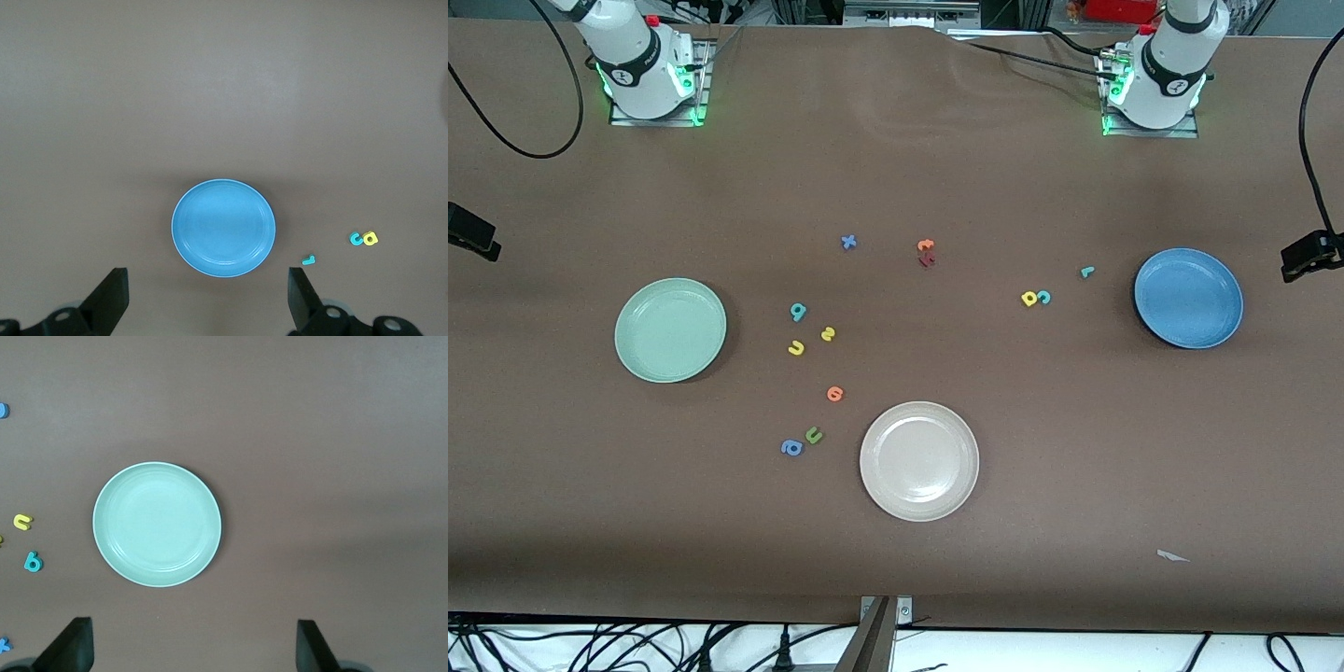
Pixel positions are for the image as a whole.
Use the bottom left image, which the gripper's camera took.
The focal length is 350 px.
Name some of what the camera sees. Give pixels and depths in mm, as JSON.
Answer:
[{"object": "green plate", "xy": [158, 524], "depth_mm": 554}]

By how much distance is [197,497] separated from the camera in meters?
0.54

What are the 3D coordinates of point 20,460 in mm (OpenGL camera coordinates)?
(-323, 70, -544)

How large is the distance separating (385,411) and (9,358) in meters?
0.57

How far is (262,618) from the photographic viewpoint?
58.5 cm

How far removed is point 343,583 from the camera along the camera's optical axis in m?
0.57

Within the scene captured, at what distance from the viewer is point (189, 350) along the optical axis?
51.1cm

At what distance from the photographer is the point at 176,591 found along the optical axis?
58.0 cm

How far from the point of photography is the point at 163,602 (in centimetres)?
58.4

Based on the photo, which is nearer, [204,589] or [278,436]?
[278,436]

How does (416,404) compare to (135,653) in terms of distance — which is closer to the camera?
(416,404)

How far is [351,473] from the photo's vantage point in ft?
1.77

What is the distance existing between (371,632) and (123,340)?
61.4 centimetres

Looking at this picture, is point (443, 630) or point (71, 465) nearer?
point (71, 465)

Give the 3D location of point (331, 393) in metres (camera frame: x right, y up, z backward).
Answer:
(0.160, 0.166, -0.519)

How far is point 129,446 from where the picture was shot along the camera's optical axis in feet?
1.76

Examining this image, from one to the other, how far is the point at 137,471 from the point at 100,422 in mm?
96

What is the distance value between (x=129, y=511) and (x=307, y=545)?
290 millimetres
